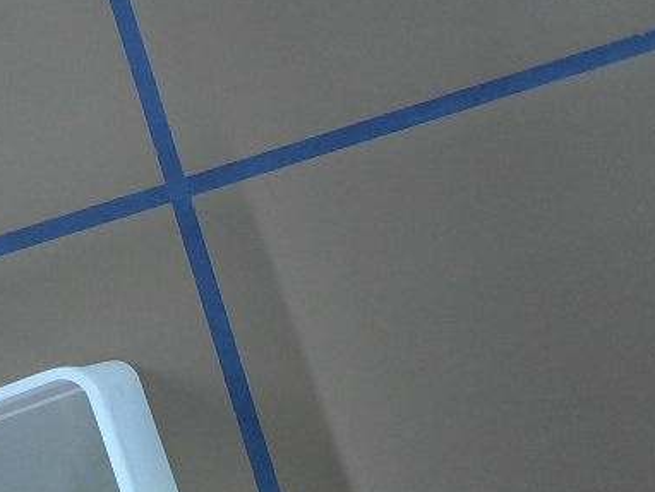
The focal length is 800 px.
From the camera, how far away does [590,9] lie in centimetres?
39.2

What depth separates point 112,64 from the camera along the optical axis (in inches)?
15.03

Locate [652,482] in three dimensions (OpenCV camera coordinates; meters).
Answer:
(0.150, 0.110, 0.390)

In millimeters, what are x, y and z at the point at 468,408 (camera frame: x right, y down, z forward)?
(66, 76, 387)

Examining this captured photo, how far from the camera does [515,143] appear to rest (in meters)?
0.390

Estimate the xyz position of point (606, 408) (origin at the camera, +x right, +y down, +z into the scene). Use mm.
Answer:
(129, 76, 390)

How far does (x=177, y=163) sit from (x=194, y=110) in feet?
0.090

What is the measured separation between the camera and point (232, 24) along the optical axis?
385 millimetres

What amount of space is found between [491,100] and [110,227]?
194mm

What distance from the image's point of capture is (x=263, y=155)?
38.5 centimetres

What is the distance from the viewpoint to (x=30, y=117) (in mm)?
380

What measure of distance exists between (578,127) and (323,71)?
0.408 ft

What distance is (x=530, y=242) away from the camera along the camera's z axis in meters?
0.390

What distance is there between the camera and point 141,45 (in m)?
0.383

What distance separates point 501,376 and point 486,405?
0.051 ft

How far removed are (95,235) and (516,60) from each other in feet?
0.724

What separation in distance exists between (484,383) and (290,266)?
0.106m

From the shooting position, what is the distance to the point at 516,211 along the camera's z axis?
38.9 centimetres
